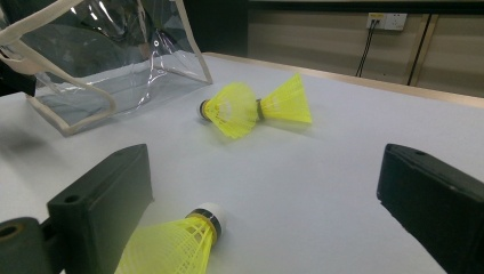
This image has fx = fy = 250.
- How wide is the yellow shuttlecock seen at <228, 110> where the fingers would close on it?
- It measures about 2.3 in.
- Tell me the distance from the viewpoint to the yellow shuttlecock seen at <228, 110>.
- I'd estimate 11.7 in.
